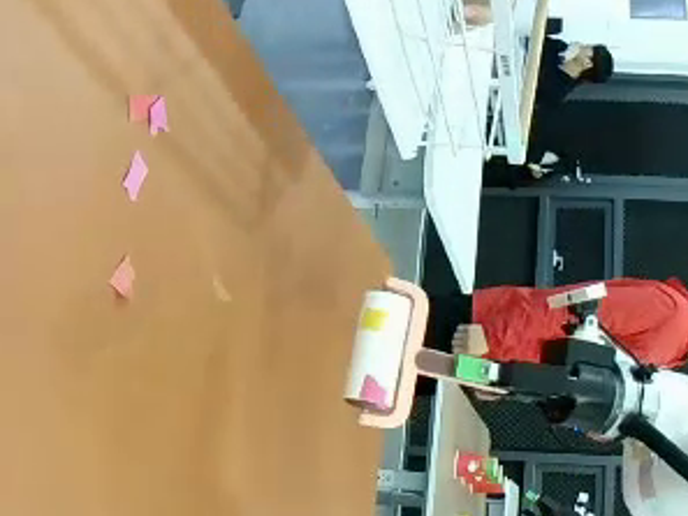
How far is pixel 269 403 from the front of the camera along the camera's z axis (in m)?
0.793

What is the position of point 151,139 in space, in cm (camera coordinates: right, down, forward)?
(-13.5, -8.2, 57.4)

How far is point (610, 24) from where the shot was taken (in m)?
3.556

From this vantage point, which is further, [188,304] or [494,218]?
[494,218]

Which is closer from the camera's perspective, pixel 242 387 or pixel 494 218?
pixel 242 387

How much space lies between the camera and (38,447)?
1.466 ft

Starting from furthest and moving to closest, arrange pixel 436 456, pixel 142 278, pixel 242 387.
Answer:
pixel 436 456 > pixel 242 387 > pixel 142 278

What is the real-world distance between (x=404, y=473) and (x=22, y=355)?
69.89 inches

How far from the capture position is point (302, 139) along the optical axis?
2.886 feet

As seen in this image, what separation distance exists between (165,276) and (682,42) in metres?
3.455

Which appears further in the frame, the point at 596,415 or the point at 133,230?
the point at 596,415

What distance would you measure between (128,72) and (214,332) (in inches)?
9.25

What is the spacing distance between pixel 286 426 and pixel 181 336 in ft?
0.816

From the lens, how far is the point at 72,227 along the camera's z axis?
19.11 inches

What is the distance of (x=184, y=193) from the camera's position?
0.626 meters

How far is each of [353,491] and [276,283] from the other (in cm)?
39.9

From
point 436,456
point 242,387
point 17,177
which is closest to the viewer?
point 17,177

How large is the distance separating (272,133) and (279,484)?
1.127 ft

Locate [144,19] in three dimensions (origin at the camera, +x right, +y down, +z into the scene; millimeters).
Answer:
(-140, -163, 553)

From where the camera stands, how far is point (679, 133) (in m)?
3.514

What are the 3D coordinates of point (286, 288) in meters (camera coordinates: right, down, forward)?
(-0.058, 0.029, 0.838)

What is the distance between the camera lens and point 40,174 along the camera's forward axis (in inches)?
17.84

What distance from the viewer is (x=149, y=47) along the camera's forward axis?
1.851 ft
